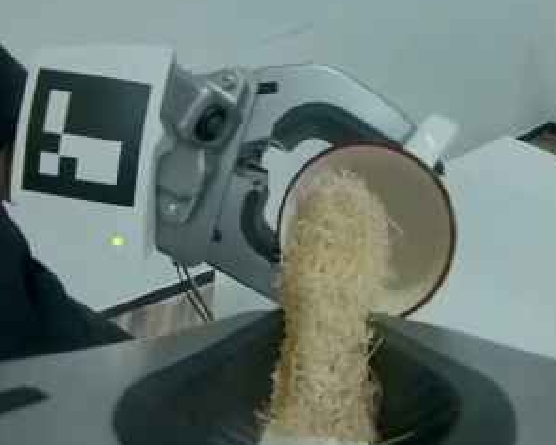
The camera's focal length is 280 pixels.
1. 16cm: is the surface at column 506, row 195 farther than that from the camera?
Yes
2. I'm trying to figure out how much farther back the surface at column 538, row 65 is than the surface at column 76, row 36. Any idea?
Around 17.0cm
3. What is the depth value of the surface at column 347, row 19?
Around 104.1cm
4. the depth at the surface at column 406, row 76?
Around 119.4cm
